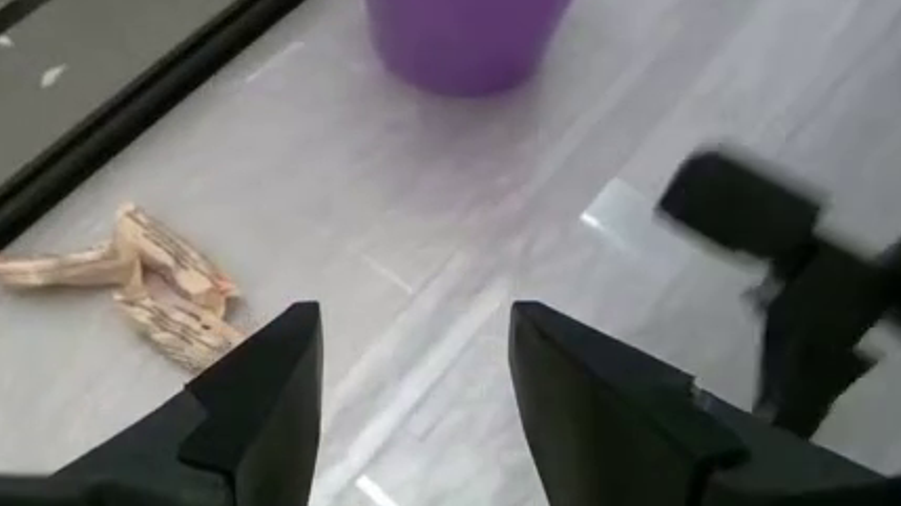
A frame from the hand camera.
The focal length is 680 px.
Q: Is the gripper to the left of the black frame rail near (x=97, y=156) in the image?
[a] Yes
[b] No
A: b
Q: How far ahead of the fingertips, in the direction they point, is the black frame rail near (x=97, y=156)?
[a] 6.2 cm
[b] 28.1 cm
[c] 2.9 cm
[d] 13.2 cm
A: b
